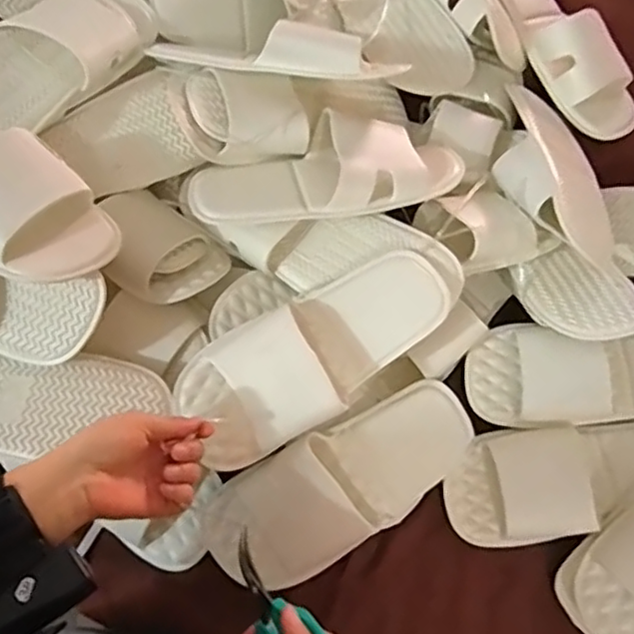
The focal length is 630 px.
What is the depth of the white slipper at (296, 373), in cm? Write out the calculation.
Edges: (180, 414), (438, 272)
Real span across the view ≈ 26.3 cm
Span in the image = √((438 - 180)² + (414 - 272)²) = 294 px
Depth = focal length · real span / span in the image = 630 · 26.3 / 294 = 56.4 cm
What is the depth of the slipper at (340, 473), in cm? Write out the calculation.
Edges: (214, 560), (467, 412)
Real span across the view ≈ 27.2 cm
Span in the image = √((467 - 214)² + (560 - 412)²) = 293 px
Depth = focal length · real span / span in the image = 630 · 27.2 / 293 = 58.5 cm
